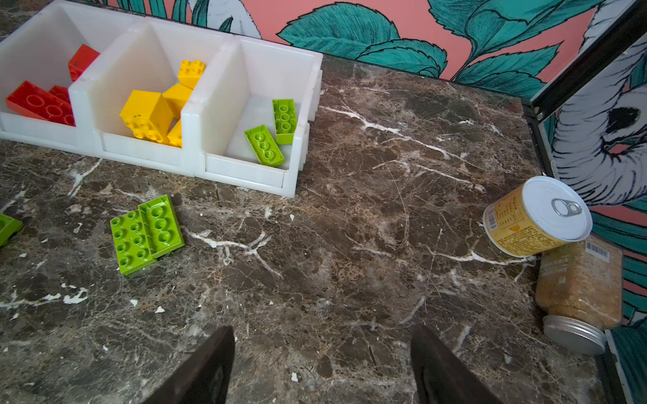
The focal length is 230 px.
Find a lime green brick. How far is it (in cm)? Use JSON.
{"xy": [158, 213], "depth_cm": 26.6}
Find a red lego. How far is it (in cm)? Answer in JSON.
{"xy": [86, 54], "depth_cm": 30.6}
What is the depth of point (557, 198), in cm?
25.8
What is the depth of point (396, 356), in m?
0.232
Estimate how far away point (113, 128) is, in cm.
27.2
